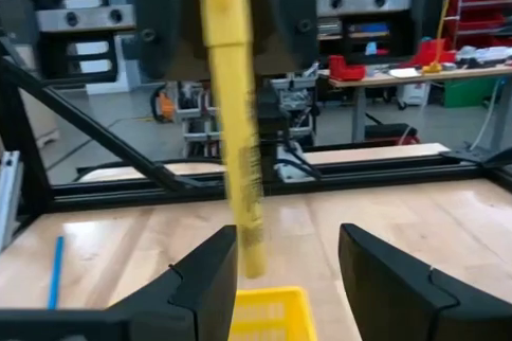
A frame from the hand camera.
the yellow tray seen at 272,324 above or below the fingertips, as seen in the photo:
below
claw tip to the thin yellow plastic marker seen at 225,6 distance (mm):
69
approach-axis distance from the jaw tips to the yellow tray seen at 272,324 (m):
0.119
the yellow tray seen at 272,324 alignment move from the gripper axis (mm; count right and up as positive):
3, -149
